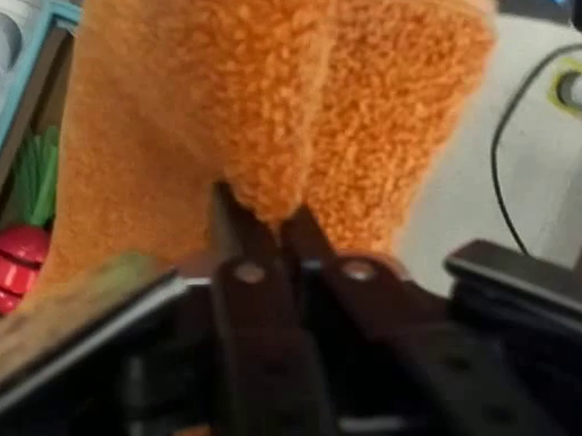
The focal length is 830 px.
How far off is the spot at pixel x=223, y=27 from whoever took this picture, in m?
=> Approx. 0.155 m
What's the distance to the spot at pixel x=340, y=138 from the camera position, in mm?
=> Approx. 169 mm
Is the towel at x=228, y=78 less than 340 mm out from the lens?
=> Yep
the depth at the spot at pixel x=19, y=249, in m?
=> Approx. 0.496 m
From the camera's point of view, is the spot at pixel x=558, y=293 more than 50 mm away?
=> Yep
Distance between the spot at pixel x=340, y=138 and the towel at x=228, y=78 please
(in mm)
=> Approx. 27 mm
